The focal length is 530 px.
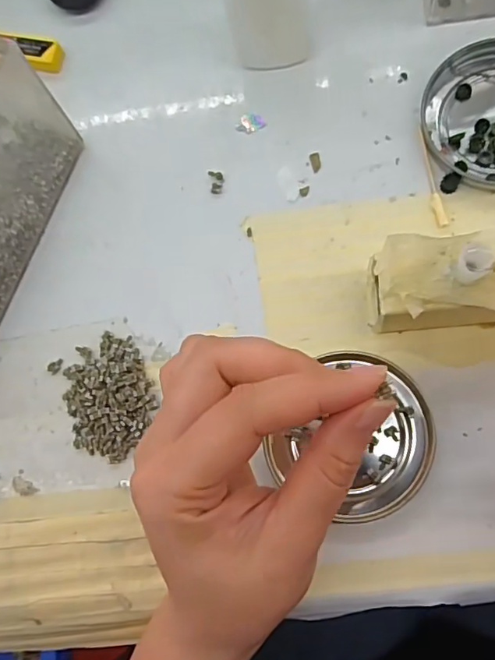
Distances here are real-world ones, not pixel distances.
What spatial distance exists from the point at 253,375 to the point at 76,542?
15.0cm

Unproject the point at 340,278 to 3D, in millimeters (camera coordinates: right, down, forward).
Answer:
(48, -25, 277)

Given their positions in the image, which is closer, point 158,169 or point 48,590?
point 48,590

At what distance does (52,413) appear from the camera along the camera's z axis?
286 millimetres

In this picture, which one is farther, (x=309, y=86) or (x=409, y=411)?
(x=309, y=86)

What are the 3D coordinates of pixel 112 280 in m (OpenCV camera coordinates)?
(-0.073, -0.026, 0.300)

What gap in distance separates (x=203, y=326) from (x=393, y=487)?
0.415 feet

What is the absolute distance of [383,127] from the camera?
295mm

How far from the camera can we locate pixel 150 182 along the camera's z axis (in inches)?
12.24

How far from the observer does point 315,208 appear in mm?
289

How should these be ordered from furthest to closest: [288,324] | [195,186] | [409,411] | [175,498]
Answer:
[195,186]
[288,324]
[409,411]
[175,498]

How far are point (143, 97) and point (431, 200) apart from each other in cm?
17.6

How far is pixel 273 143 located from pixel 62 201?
122 millimetres

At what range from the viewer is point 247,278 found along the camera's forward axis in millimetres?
286

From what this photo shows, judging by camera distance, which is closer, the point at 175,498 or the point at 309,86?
the point at 175,498

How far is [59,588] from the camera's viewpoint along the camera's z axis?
9.97 inches

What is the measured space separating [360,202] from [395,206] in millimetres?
18

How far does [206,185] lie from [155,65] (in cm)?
8.7

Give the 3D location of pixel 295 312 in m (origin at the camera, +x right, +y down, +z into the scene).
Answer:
(0.025, -0.008, 0.277)

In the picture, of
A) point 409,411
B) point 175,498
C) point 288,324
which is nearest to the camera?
point 175,498

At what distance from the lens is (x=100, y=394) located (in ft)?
0.906

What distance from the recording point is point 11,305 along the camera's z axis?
0.305m

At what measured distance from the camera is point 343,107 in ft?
0.990
